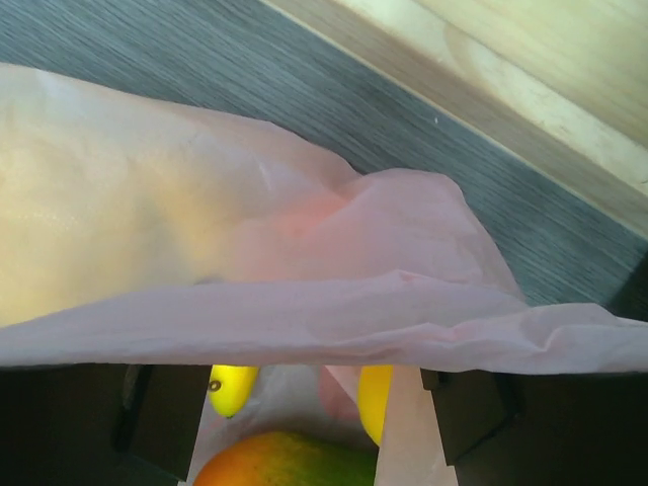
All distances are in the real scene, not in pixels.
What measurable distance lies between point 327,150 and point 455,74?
0.077m

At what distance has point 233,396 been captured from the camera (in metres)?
0.211

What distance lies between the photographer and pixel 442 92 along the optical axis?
19.1cm

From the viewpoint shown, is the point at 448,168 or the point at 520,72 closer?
the point at 520,72

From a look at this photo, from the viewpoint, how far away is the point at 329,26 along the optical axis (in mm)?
190

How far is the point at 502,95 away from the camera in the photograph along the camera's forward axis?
0.544ft

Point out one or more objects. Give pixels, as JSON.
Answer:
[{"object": "orange-green fruit", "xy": [293, 464]}]

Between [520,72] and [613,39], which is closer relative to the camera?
[520,72]

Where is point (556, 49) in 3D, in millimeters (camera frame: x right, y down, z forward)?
(121, -102, 206)

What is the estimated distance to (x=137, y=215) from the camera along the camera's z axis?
0.238m

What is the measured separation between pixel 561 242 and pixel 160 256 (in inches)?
9.32

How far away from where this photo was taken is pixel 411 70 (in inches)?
7.36

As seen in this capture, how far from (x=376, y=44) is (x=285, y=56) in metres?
0.055

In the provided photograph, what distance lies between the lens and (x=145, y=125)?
21.9 centimetres

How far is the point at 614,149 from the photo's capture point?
169mm

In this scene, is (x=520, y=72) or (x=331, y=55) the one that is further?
(x=331, y=55)

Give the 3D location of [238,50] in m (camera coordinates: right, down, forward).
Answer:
(-0.047, -0.103, 0.210)

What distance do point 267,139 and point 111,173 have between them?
0.321 feet
